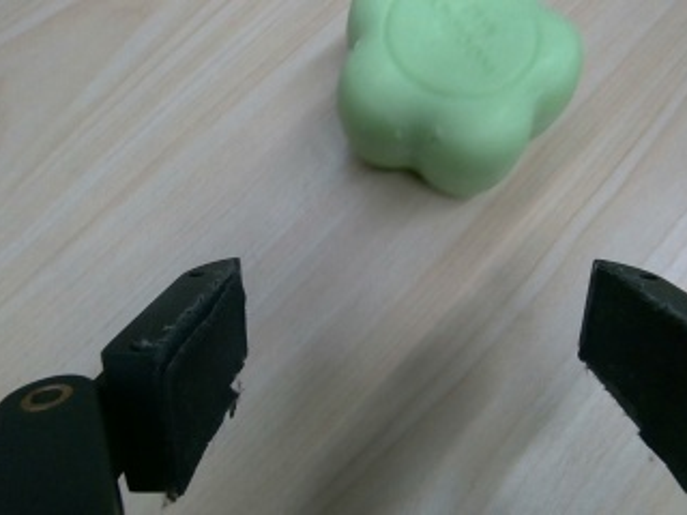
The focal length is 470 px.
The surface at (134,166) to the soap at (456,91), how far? Approx. 102mm
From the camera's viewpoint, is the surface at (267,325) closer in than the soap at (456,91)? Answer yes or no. No
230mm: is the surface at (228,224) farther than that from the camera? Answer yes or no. No
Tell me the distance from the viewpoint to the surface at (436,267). Approx. 135mm
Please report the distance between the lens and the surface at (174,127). Approx. 153mm
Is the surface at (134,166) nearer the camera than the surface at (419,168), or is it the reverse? The surface at (419,168)
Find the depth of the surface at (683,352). Approx. 67mm
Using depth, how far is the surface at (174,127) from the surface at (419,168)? Approx. 81mm
